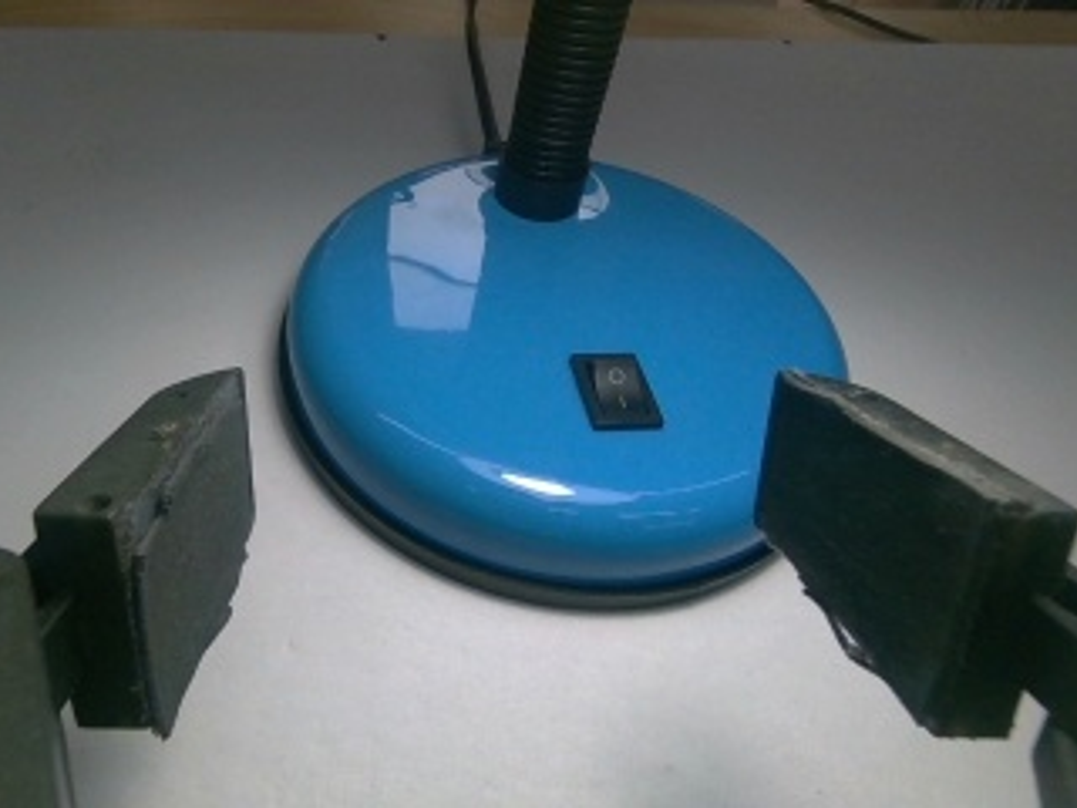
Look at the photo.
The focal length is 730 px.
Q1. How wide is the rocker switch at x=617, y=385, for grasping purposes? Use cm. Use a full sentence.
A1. Side to side, the width of the rocker switch at x=617, y=385 is about 1.5 cm.

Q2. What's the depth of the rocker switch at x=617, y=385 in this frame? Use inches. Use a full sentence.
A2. The distance from the camera to the rocker switch at x=617, y=385 is 6.2 in.

